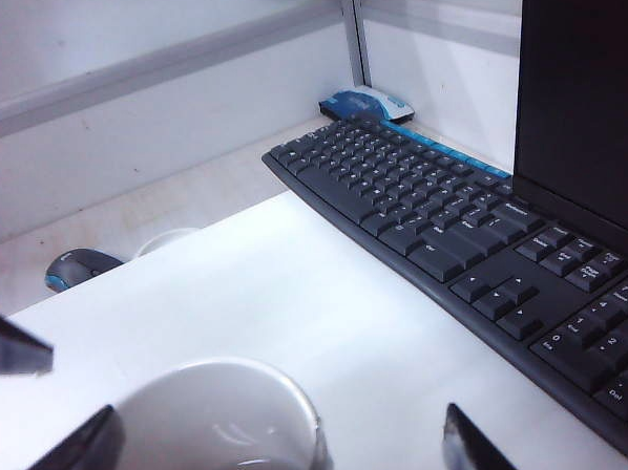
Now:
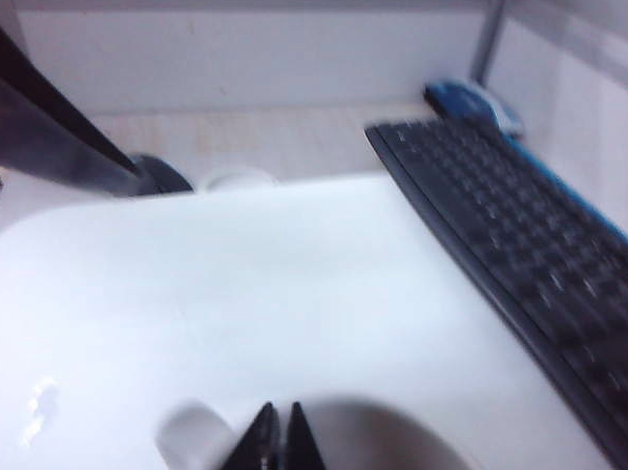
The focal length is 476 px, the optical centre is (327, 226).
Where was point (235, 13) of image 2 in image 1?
[120, 98]
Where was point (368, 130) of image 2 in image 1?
[263, 156]
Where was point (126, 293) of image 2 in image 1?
[69, 372]
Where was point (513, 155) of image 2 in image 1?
[389, 135]
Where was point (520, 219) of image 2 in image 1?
[401, 186]
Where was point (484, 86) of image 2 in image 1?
[370, 86]
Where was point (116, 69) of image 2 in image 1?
[30, 184]
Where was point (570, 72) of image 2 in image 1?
[425, 48]
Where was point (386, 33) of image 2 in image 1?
[264, 69]
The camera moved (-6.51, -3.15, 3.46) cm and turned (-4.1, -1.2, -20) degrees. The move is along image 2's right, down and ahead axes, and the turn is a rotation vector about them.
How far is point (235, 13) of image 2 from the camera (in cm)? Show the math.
Same point in image 1: (120, 98)
Lens distortion: small
Corrected for the turn = (120, 98) rotated by (4.1, 1.2, 20) degrees = (189, -1)
Disparity in x = 189 - 235 = -46 px
Pixels from centre = 189 - 327 = -138 px
Depth = (focal length × move right - pixels from centre × move ahead) / disparity = (476 × (-6.51) - (-138) × 3.46) / (-46) = (-3098.76 - (-477.48)) / (-46) = -2621.28 / (-46) = 57.0 cm
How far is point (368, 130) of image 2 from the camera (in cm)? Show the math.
Same point in image 1: (263, 156)
Lens distortion: small
Corrected for the turn = (263, 156) rotated by (4.1, 1.2, 20) degrees = (306, 105)
Disparity in x = 306 - 368 = -62 px
Pixels from centre = 306 - 327 = -21 px
Depth = (focal length × move right - pixels from centre × move ahead) / disparity = (476 × (-6.51) - (-21) × 3.46) / (-62) = (-3098.76 - (-72.66)) / (-62) = -3026.1 / (-62) = 48.8 cm
